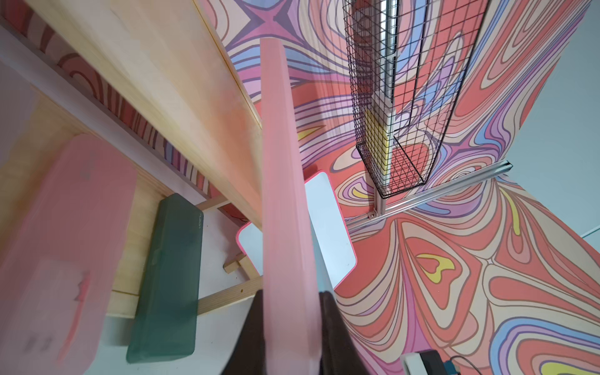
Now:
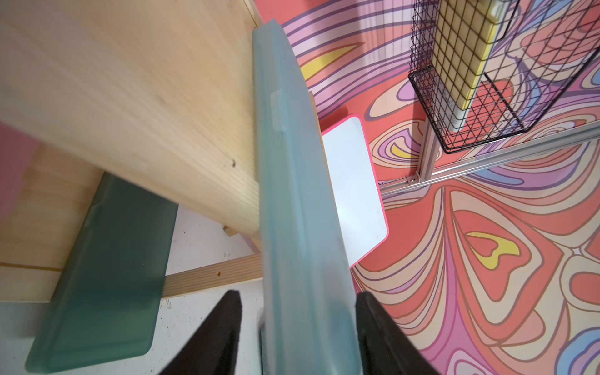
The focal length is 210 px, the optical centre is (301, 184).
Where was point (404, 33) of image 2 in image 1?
[350, 120]
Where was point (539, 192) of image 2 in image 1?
[461, 219]
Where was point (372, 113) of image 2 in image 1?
[335, 168]
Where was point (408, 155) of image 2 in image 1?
[365, 195]
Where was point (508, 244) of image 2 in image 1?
[446, 261]
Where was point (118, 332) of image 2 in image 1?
[176, 337]
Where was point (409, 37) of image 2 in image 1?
[353, 121]
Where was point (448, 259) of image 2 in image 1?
[405, 279]
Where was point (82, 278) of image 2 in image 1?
[155, 298]
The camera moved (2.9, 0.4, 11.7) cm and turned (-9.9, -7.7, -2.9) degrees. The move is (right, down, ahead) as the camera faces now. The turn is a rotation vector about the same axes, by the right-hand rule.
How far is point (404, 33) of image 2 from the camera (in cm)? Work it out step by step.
In image 1: (350, 120)
Lens distortion: small, but non-square pixels can throw off triangulation
Depth by eye ≈ 32.7 cm
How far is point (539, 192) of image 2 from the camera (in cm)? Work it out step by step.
In image 1: (461, 219)
Lens distortion: small
With the camera's turn undone = (461, 219) rotated by (9.9, 7.7, 2.9) degrees = (506, 194)
Parallax in x = 506 - 539 = -33 px
Pixels from centre = 506 - 301 = 205 px
Depth = (focal length × move right - pixels from centre × move ahead) / parallax = (210 × 2.9 - 205 × 11.7) / (-33) = (609 - 2398.5) / (-33) = -1789.5 / (-33) = 54.2 cm
